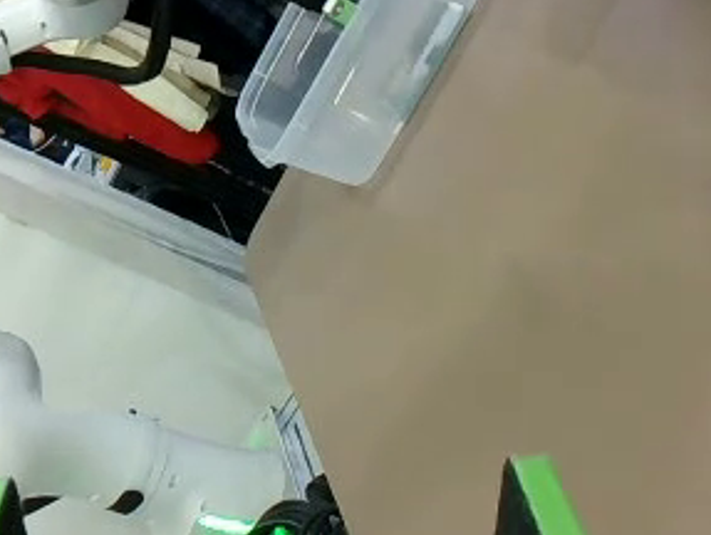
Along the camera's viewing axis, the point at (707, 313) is 42.4 cm out.
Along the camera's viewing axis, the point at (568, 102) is 60.2 cm out.
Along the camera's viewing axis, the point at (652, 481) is 41.0 cm out.
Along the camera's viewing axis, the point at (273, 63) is 90.1 cm out.
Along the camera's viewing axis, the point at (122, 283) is 198.6 cm out.
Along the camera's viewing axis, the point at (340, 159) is 79.2 cm out.
